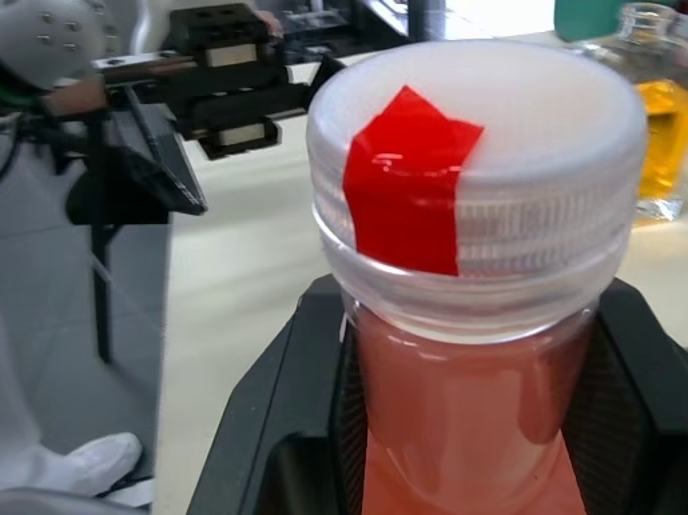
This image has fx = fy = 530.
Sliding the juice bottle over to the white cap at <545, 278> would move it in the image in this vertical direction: down.
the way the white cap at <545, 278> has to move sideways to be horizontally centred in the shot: left.
